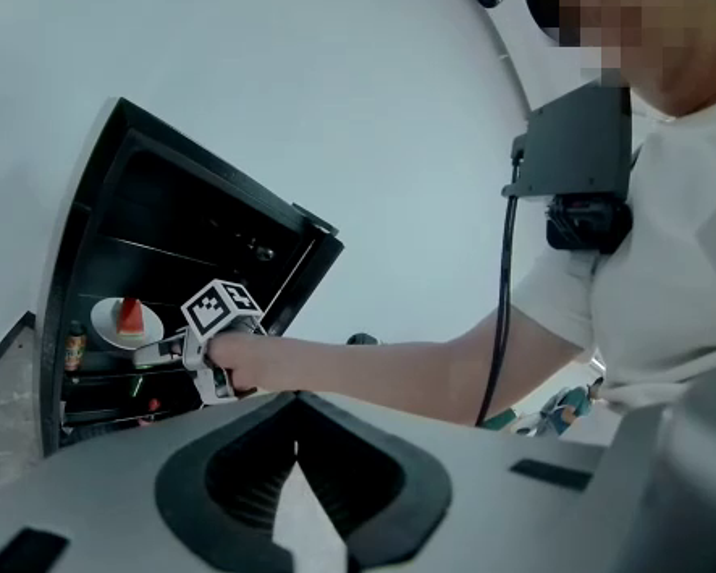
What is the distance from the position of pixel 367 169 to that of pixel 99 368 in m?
1.268

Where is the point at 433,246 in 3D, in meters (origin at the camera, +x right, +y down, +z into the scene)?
(0.494, -0.250, 1.588)

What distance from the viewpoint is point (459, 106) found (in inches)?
46.53

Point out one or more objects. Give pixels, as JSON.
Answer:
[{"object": "black box", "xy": [574, 146]}, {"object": "black cable", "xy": [501, 314]}]

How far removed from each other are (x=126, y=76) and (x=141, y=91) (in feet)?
0.259

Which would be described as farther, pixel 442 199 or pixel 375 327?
pixel 375 327

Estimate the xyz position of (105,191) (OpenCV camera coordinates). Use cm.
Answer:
(-24.0, -9.4, 14.7)

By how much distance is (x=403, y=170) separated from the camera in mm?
1195

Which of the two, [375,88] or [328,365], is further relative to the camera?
[375,88]

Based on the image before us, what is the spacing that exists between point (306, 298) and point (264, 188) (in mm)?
233

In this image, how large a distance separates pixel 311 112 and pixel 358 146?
26.1 cm

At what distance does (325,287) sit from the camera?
130.3cm

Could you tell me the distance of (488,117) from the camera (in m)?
1.330

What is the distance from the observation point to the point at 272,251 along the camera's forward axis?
1.481 ft

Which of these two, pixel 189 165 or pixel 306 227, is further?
pixel 306 227

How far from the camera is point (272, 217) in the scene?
35.5cm

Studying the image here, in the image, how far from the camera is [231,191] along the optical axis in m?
0.272

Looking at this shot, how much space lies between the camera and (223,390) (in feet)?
0.927
